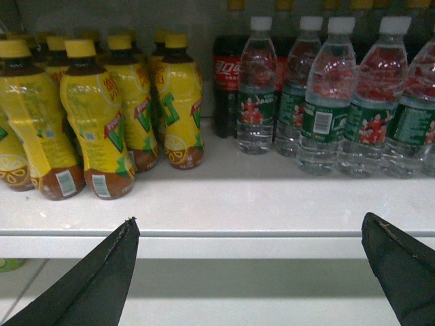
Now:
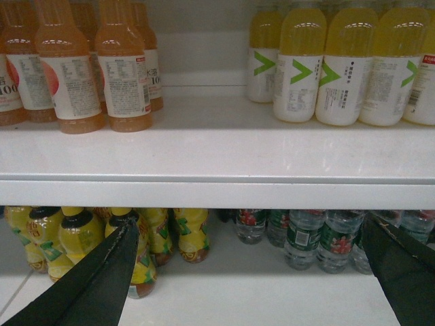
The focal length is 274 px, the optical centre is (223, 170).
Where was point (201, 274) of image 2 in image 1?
[193, 180]
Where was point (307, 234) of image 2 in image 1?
[330, 115]
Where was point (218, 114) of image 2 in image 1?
out of view
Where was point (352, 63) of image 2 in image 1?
out of view
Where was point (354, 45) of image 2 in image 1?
out of view
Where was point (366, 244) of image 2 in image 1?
on the gripper
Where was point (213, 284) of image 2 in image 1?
[207, 188]
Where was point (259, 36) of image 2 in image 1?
out of view
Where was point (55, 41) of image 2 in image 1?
out of view
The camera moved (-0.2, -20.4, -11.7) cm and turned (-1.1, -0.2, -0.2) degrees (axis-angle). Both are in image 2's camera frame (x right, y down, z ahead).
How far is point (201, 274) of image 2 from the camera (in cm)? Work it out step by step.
Same point in image 1: (193, 180)
Lens distortion: small
With the camera's turn undone = (193, 180) rotated by (1.1, 0.2, 0.2) degrees = (194, 175)
Shift in y = 175 - 274 = -99 px
Pixels from centre = 175 - 170 = 5 px
Depth = (focal length × move down - pixels from centre × move ahead) / shift = (274 × (-20.4) - 5 × (-11.7)) / (-99) = (-5589.6 - (-58.5)) / (-99) = -5531.1 / (-99) = 55.9 cm
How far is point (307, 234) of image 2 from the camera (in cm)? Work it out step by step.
Same point in image 1: (330, 115)
Lens distortion: small
With the camera's turn undone = (330, 115) rotated by (1.1, 0.2, 0.2) degrees = (332, 110)
Shift in y = 110 - 234 = -124 px
Pixels from centre = 110 - 170 = -60 px
Depth = (focal length × move down - pixels from centre × move ahead) / shift = (274 × (-20.4) - (-60) × (-11.7)) / (-124) = (-5589.6 - 702) / (-124) = -6291.6 / (-124) = 50.7 cm
